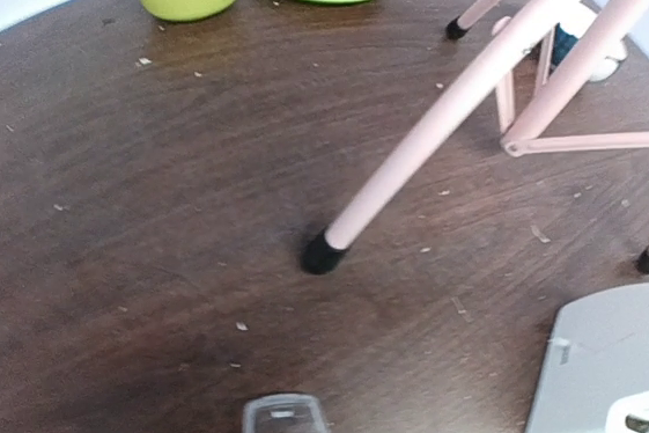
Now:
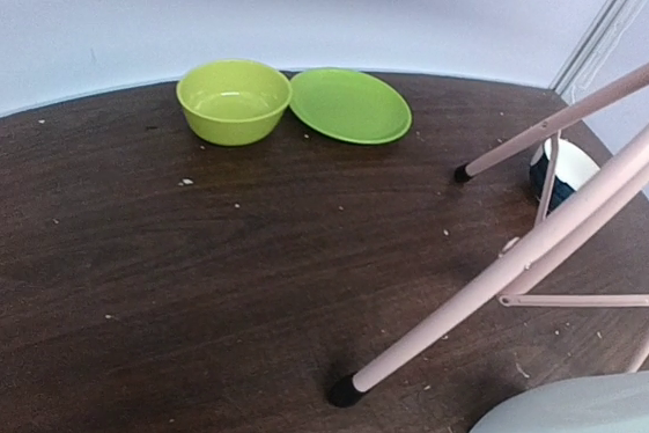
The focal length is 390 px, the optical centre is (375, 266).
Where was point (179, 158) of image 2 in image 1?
[137, 42]
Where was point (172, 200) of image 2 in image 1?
[128, 81]
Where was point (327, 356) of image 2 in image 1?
[301, 217]
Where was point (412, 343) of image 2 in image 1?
[390, 171]
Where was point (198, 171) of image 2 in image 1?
[156, 50]
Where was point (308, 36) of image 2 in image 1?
out of view
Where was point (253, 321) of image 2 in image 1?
[214, 186]
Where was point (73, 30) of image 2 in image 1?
out of view
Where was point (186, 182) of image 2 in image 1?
[144, 62]
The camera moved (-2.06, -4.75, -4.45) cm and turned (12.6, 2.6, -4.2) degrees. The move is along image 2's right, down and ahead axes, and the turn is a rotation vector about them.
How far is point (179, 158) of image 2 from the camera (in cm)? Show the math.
In image 1: (137, 42)
Lens distortion: too large to triangulate
Estimated depth: about 33.2 cm
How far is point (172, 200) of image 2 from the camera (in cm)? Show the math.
In image 1: (128, 81)
Lens distortion: too large to triangulate
Estimated depth: about 30.5 cm
